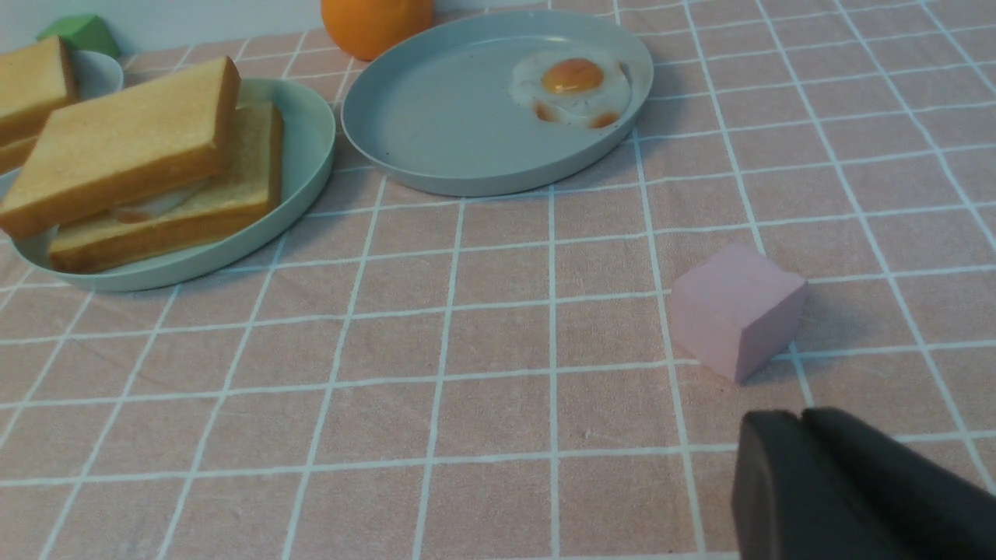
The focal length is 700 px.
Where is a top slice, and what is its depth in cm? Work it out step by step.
Position in the image: (133, 142)
Opposite edges: (14, 182), (233, 111)
Apparent size = sqrt((233 - 14)^2 + (182 - 111)^2) = 230 px
Actual size ≈ 11.9 cm
Depth = focal length * actual size / apparent size = 700 * 11.9 / 230 = 36.2 cm
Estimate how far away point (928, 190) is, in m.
0.337
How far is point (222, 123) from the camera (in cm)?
38.5
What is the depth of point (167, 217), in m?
0.373
